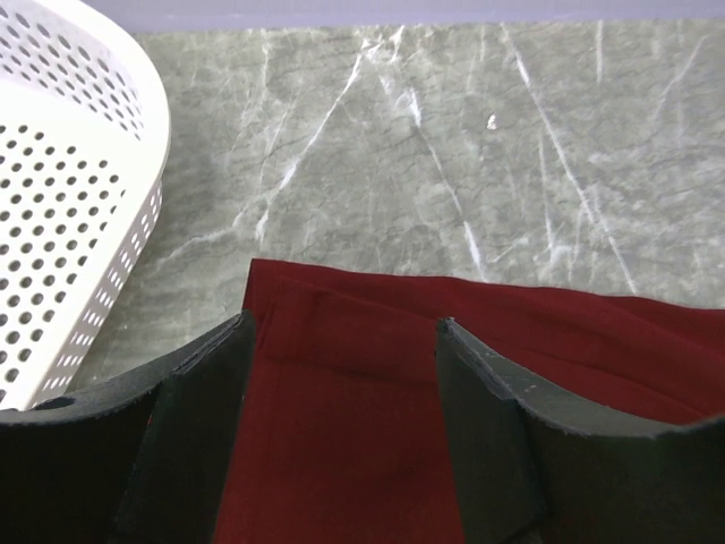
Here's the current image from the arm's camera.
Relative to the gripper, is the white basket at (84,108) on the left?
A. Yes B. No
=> A
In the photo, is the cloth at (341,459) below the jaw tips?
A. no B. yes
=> B
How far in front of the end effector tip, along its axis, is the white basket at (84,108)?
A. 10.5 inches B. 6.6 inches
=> B
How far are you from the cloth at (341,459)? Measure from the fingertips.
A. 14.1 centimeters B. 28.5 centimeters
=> A
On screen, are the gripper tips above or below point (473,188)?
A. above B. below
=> B
